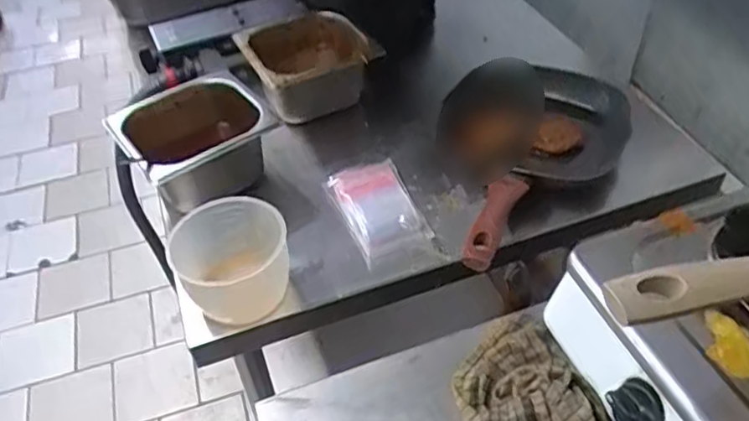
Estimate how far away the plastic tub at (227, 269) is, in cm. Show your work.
Opposite edges: (228, 196), (229, 325)
True size ~ 13.7 cm
Size in the image = sqrt((229 - 228)**2 + (325 - 196)**2) = 129 px
Focal length ~ 630 px
Distance from the camera = focal length * true size / size in the image = 630 * 13.7 / 129 = 66.9 cm
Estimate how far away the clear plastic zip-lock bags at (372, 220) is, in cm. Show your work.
Opposite edges: (323, 185), (436, 250)
True size ~ 15.9 cm
Size in the image = sqrt((436 - 323)**2 + (250 - 185)**2) = 130 px
Distance from the camera = focal length * true size / size in the image = 630 * 15.9 / 130 = 77.1 cm
